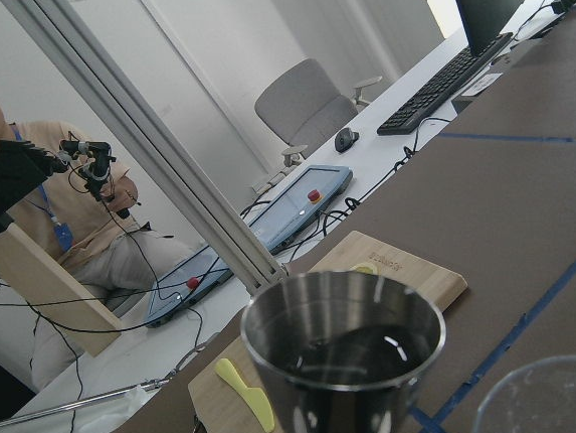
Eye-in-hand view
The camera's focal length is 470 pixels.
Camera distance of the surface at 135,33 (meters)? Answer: The surface at 135,33 sits about 2.392 m away.
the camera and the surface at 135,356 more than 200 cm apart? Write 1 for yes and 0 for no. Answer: 0
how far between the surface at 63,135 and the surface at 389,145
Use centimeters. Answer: 117.6 cm or so.
